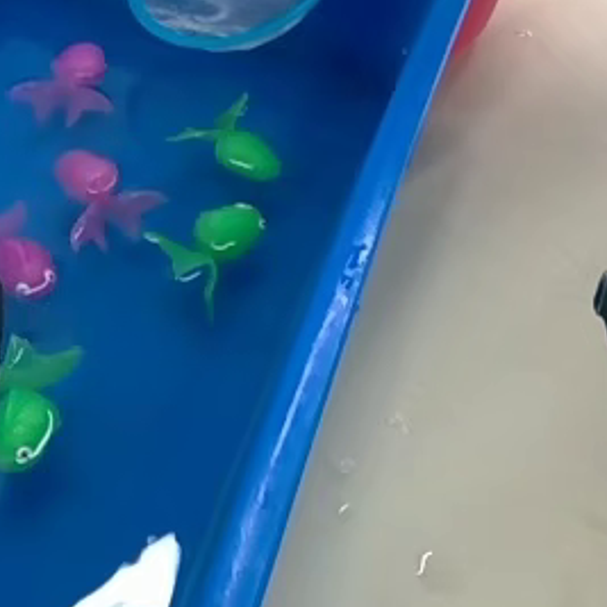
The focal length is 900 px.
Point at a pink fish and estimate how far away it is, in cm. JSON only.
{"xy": [80, 67], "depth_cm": 31.9}
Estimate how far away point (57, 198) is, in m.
0.286
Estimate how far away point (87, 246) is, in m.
0.274
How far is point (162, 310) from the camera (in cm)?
26.2
